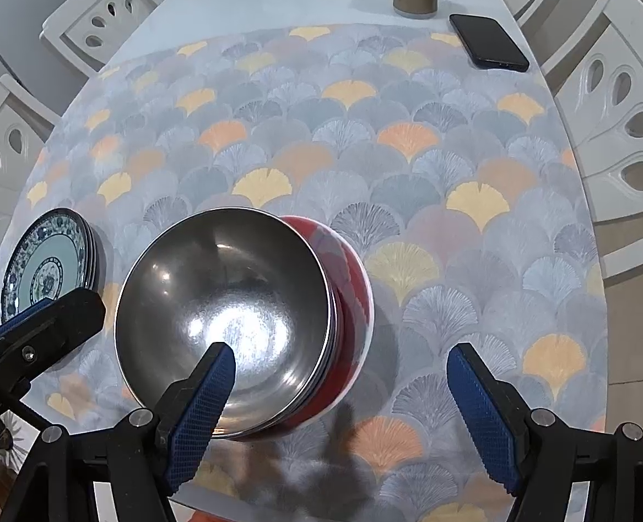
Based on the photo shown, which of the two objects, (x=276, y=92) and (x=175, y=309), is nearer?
(x=175, y=309)

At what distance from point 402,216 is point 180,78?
1.219 feet

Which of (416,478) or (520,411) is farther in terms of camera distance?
(416,478)

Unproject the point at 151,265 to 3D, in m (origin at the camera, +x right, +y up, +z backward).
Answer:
(-0.096, -0.003, -0.174)

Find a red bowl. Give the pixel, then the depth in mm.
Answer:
[348,277], 175 mm

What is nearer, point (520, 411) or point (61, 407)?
point (520, 411)

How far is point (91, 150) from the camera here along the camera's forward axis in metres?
0.38

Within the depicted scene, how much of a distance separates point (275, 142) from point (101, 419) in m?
0.32

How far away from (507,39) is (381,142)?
275mm

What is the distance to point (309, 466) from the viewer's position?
0.692ft

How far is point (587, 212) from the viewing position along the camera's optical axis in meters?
0.24

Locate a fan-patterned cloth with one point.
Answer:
(389, 134)

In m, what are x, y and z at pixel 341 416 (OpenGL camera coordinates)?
(0.013, -0.109, -0.219)

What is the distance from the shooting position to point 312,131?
1.048 feet

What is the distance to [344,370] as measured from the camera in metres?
0.16

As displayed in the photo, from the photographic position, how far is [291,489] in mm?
208

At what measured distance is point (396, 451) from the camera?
20.5 centimetres

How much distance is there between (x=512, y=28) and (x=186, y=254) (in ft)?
1.83

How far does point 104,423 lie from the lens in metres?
0.24

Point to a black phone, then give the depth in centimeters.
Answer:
(488, 40), 34.0 centimeters
